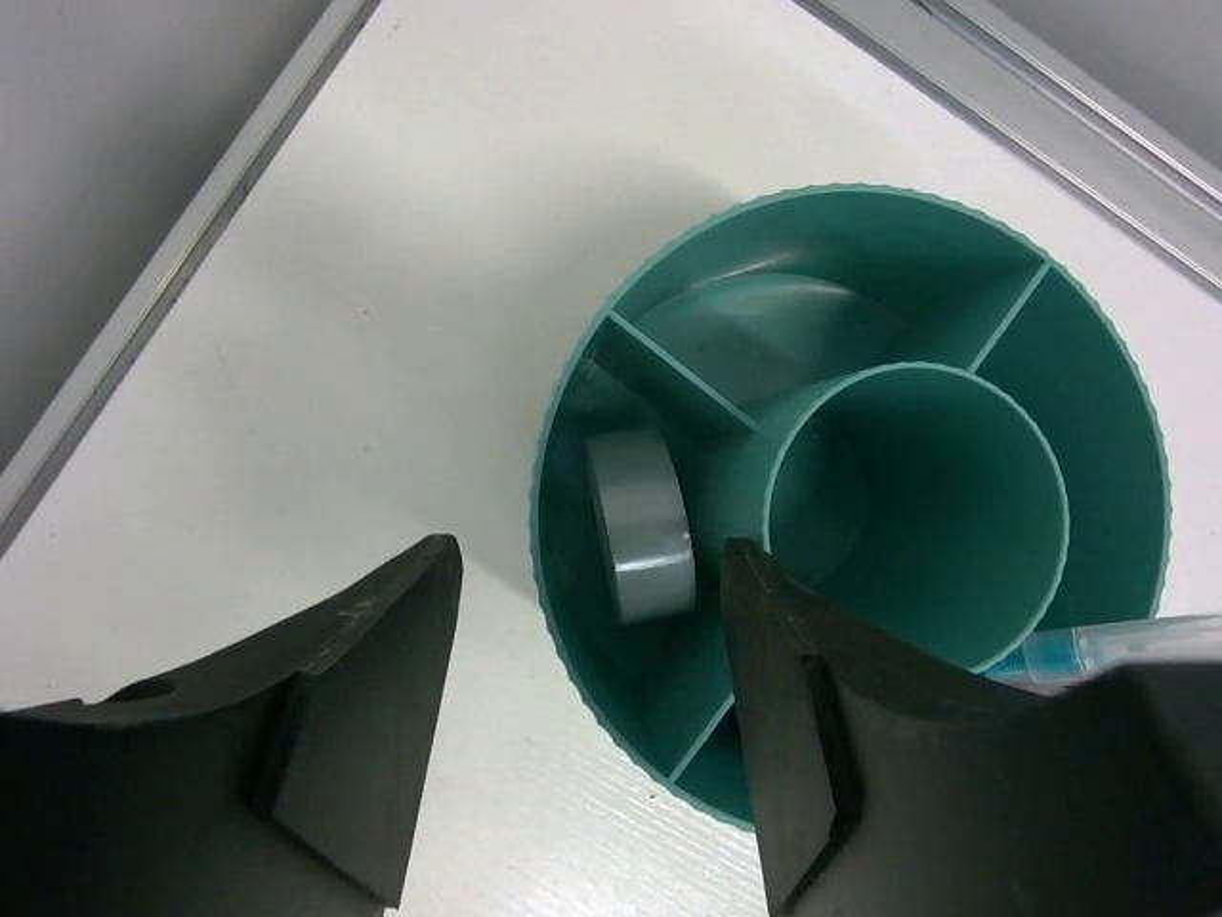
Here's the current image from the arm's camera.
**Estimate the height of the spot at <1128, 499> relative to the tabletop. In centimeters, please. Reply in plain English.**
Its height is 8.2 cm.

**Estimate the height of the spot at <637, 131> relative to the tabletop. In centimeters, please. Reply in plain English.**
It's 0.0 cm up.

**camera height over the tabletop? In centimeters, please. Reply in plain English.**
The camera is at 25.7 cm.

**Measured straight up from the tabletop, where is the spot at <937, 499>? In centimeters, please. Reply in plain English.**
It's 7.3 cm up.

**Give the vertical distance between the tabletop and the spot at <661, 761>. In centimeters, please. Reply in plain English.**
It's 8.9 cm up.

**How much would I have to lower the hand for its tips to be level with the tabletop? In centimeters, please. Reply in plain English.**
I'd estimate 10.8 cm.

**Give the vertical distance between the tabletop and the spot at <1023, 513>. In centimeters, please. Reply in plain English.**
Its height is 10.5 cm.

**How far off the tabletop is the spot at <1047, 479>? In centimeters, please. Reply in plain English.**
Its height is 11.3 cm.

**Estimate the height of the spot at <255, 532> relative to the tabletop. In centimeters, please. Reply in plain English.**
Its height is 0.0 cm.

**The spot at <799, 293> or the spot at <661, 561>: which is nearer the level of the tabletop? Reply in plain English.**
The spot at <799, 293> is lower.

